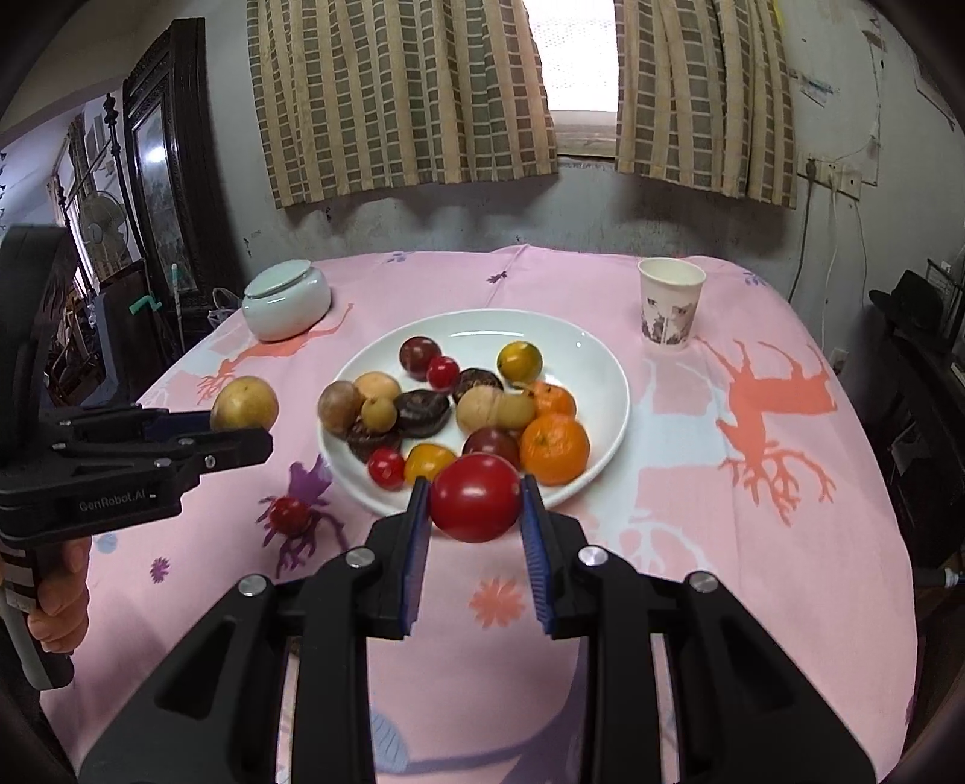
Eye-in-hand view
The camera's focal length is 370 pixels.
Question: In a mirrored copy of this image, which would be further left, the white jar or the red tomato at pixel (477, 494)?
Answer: The red tomato.

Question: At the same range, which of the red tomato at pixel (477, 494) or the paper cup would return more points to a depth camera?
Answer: The paper cup.

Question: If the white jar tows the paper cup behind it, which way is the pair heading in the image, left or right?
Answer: Left.

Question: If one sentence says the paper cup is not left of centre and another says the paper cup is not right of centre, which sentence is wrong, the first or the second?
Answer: The second.

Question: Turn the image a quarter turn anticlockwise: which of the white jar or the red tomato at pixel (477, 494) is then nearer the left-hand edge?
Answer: The white jar.

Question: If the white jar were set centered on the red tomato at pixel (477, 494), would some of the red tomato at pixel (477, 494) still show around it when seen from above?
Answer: No.

